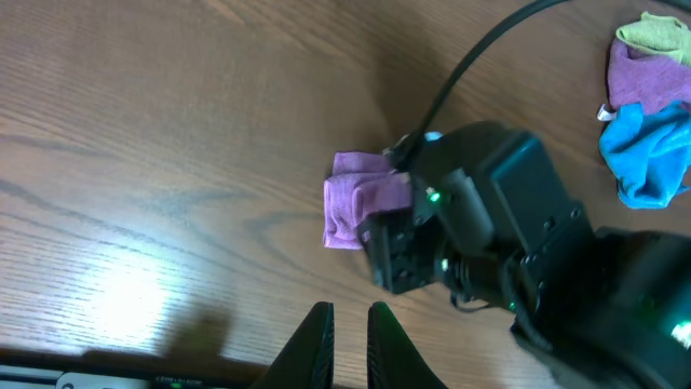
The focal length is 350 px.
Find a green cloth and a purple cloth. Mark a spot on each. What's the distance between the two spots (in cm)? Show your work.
Green cloth: at (659, 36), depth ≈ 54.9 cm
Purple cloth: at (649, 80), depth ≈ 53.0 cm
Offset across the image ≈ 8.2 cm
Depth offset = 54.9 − 53.0 = 1.9 cm
Distance = √(offset across the image² + depth offset²) = √(8.2² + 1.9²) = 8.4 cm
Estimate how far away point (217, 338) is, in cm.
38.7
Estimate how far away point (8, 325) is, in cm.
32.9
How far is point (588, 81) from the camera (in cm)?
56.2
